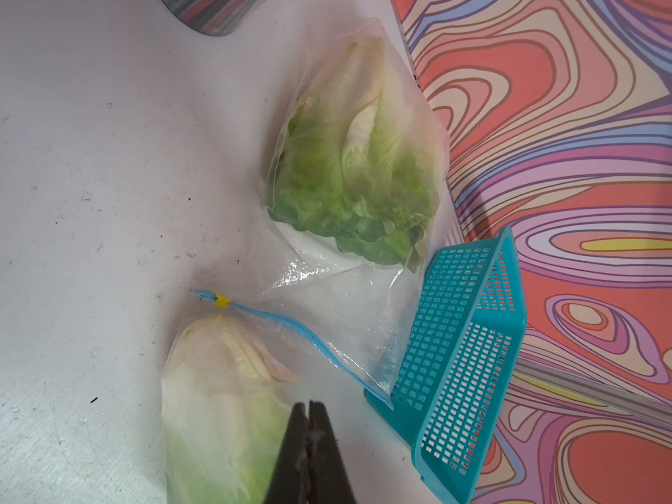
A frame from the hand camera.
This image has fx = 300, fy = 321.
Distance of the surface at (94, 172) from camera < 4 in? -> No
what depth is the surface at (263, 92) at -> 273 mm
